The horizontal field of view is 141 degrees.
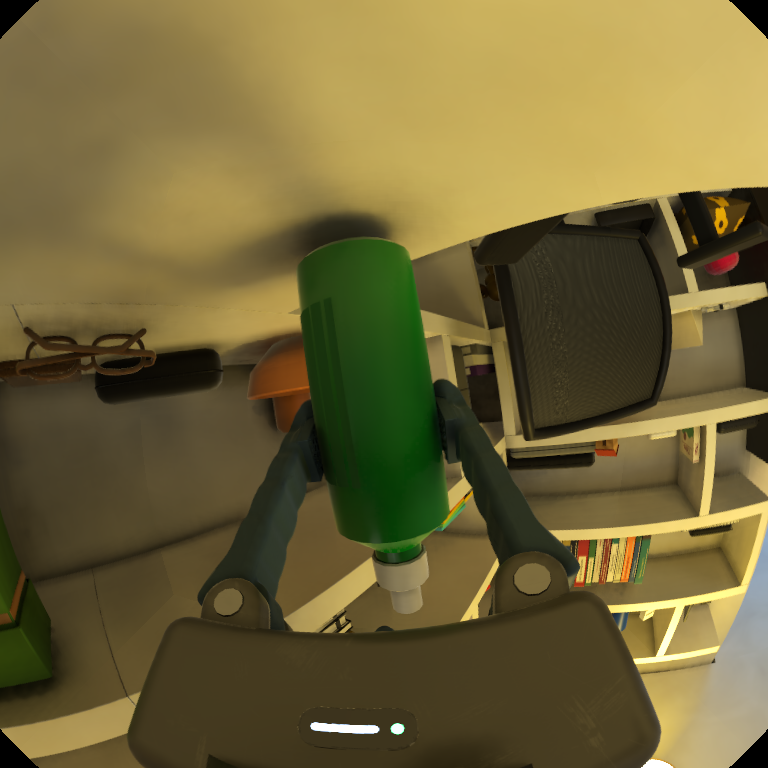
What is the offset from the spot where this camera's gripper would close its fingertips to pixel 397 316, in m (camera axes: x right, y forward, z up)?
(0.008, -0.043, 0.048)

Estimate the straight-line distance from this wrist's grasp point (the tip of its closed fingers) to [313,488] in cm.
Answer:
54.3

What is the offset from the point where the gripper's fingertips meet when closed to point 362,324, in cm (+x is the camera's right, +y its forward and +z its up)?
(-0.6, -4.8, 4.4)

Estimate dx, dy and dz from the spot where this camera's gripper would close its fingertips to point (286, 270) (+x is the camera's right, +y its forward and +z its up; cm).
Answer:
(-6.1, 1.2, 9.3)

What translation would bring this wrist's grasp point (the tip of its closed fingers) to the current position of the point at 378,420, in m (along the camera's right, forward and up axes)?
(0.000, -0.048, 0.004)

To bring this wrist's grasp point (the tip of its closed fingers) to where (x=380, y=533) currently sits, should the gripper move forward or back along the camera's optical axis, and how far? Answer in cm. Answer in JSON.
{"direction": "back", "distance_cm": 4.8}

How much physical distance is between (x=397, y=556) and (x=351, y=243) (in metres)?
0.155

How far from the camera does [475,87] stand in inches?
2.40

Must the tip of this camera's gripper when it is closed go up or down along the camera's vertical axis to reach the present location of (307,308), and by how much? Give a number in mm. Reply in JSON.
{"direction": "up", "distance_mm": 54}

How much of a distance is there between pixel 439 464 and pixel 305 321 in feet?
0.303

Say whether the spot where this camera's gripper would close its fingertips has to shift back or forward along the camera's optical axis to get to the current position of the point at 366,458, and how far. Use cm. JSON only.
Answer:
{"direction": "back", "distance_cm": 4.8}

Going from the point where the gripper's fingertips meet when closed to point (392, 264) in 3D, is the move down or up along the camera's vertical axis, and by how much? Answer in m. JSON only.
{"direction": "up", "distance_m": 0.073}

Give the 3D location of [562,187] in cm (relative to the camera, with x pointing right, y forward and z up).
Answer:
(9.0, 11.7, 9.9)

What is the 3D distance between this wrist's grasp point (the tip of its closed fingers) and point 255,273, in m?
0.121

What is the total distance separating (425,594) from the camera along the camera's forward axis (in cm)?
64.5

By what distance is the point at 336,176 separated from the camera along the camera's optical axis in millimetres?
104

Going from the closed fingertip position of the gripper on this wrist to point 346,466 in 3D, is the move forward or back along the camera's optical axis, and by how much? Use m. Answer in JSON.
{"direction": "back", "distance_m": 0.044}

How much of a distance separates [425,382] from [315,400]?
0.168 ft

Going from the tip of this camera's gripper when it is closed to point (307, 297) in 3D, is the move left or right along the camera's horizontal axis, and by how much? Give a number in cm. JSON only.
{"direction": "left", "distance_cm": 3.3}

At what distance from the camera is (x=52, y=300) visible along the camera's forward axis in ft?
0.363
